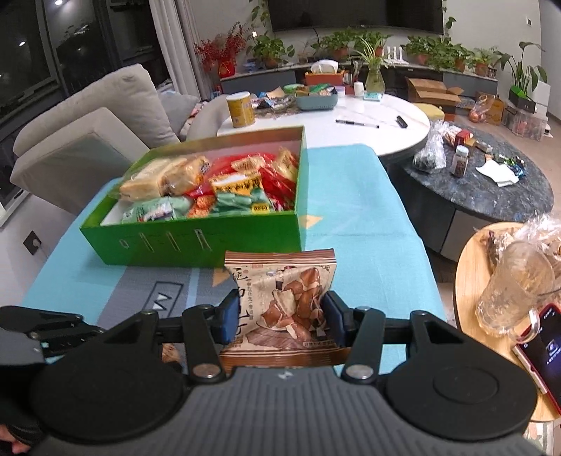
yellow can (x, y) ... (240, 108)
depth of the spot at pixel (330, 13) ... 161.3 centimetres.
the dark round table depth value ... 56.0 centimetres.
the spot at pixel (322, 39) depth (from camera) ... 180.9 centimetres.
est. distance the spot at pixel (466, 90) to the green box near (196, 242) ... 261.3 centimetres.
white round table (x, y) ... (351, 119)
